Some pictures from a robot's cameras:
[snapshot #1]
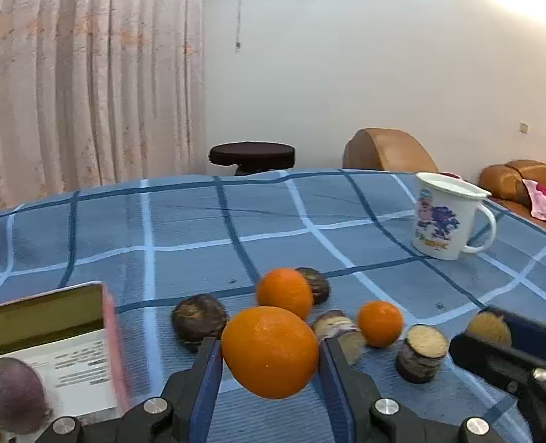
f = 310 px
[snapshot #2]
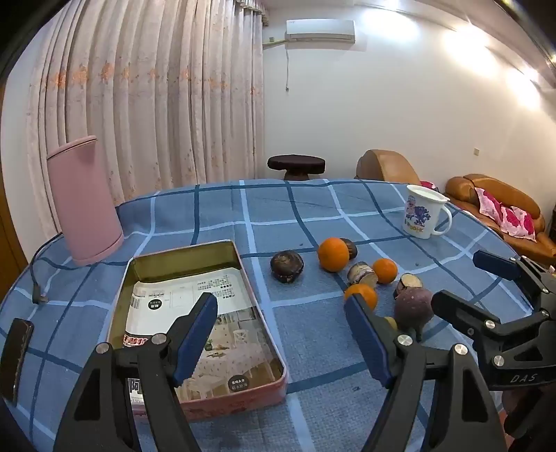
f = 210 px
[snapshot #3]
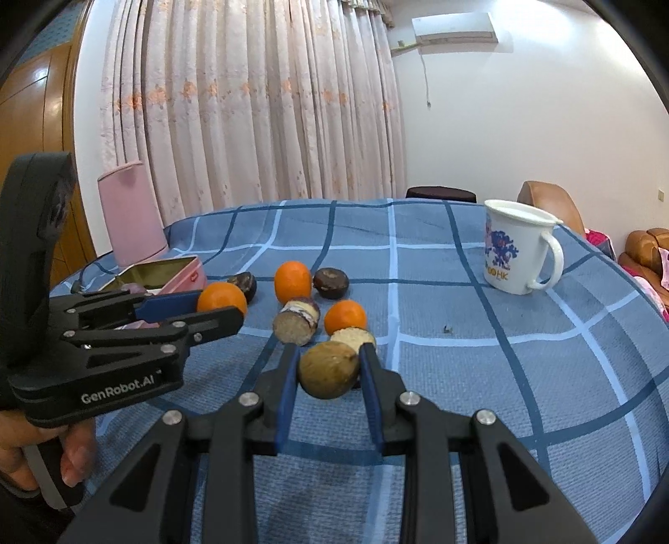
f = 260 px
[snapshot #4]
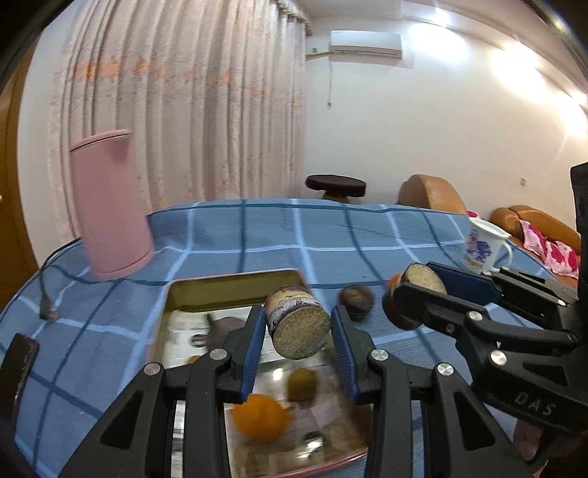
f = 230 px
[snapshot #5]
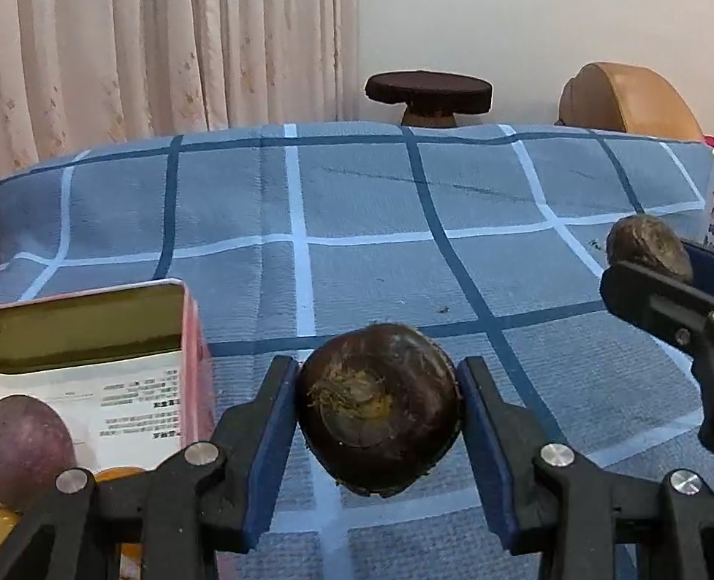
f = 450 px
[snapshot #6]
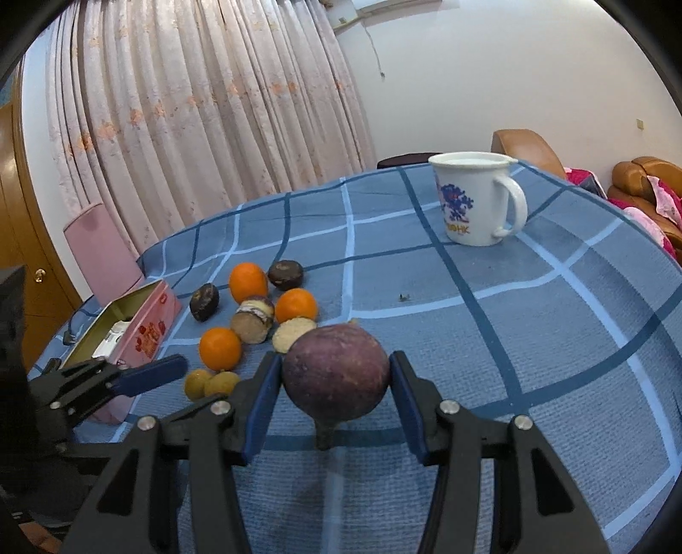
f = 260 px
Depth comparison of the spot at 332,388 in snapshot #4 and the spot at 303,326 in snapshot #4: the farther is the spot at 332,388 in snapshot #4.
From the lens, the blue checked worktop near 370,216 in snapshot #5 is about 13.6 inches away.
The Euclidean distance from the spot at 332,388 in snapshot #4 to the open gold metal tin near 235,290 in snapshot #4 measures 5.8 inches.
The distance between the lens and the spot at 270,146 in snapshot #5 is 14.3 inches.
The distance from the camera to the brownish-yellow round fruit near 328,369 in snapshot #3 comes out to 4.1 inches.
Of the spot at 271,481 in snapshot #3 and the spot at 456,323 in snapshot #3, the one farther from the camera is the spot at 456,323 in snapshot #3.
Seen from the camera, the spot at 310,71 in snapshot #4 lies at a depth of 79.6 inches.
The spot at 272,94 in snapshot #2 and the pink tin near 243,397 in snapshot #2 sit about 111.2 inches from each other.
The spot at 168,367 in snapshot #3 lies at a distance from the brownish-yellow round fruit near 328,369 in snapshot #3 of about 2.6 inches.
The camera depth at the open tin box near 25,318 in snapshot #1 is 7.2 inches.
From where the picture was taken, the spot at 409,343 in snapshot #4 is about 8.4 inches away.
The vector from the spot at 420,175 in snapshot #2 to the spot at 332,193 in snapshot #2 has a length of 96.0 inches.
